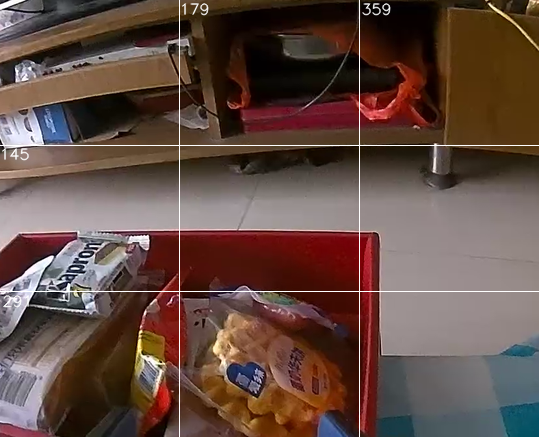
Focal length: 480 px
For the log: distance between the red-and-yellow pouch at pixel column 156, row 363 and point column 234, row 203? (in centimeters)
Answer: 71.1 cm
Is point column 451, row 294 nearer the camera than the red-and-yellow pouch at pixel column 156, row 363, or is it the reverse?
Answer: the red-and-yellow pouch at pixel column 156, row 363
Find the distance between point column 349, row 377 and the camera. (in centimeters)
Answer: 25.2 cm
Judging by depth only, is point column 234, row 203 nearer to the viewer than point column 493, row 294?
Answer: no
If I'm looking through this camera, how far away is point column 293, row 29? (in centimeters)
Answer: 80.1 cm
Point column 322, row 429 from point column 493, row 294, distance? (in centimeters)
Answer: 62.7 cm
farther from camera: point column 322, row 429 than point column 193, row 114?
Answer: no
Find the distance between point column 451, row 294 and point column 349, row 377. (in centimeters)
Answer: 47.1 cm
